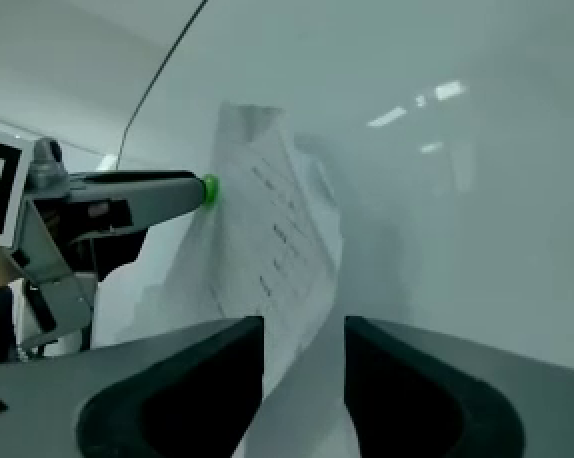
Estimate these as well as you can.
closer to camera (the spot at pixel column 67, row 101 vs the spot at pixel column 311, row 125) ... The spot at pixel column 311, row 125
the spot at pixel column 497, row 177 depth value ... 0.083 m
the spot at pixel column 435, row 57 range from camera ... 0.103 m
